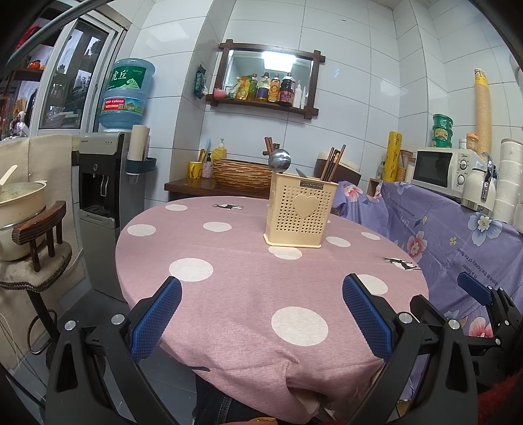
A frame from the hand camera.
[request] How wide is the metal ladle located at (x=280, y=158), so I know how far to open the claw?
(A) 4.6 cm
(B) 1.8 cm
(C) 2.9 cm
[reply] (A) 4.6 cm
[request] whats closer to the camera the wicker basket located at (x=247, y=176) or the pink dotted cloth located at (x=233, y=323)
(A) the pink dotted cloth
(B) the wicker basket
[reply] (A) the pink dotted cloth
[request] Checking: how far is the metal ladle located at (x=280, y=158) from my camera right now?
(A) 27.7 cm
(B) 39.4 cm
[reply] (B) 39.4 cm
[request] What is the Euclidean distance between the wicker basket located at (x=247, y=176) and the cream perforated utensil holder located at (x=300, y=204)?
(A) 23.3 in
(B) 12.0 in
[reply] (A) 23.3 in
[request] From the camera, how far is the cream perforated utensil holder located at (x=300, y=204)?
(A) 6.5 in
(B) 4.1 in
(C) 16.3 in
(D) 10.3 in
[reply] (C) 16.3 in
